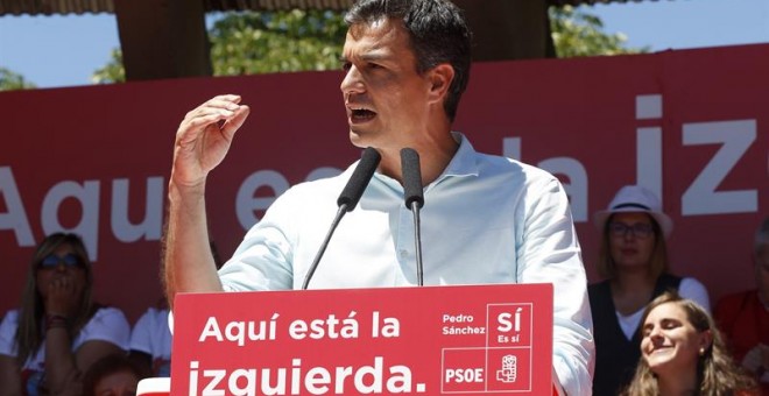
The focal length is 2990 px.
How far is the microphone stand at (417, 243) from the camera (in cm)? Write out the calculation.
Opposite edges: (415, 201), (420, 286)
Real size across the view ≈ 15.7 cm
Apparent size = √((420 - 415)² + (286 - 201)²) = 85 px
Distance from the camera = focal length · real size / apparent size = 2990 · 15.7 / 85 = 552.3 cm
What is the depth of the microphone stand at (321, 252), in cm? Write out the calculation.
Opposite edges: (345, 205), (303, 289)
Real size across the view ≈ 17.4 cm
Apparent size = √((345 - 303)² + (289 - 205)²) = 94 px
Distance from the camera = focal length · real size / apparent size = 2990 · 17.4 / 94 = 553.5 cm
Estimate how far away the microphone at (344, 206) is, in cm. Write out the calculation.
Opposite edges: (375, 149), (301, 286)
Real size across the view ≈ 30.3 cm
Apparent size = √((375 - 301)² + (286 - 149)²) = 156 px
Distance from the camera = focal length · real size / apparent size = 2990 · 30.3 / 156 = 580.8 cm
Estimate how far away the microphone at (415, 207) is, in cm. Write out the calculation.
Opposite edges: (407, 147), (422, 285)
Real size across the view ≈ 26.8 cm
Apparent size = √((422 - 407)² + (285 - 147)²) = 139 px
Distance from the camera = focal length · real size / apparent size = 2990 · 26.8 / 139 = 576.5 cm
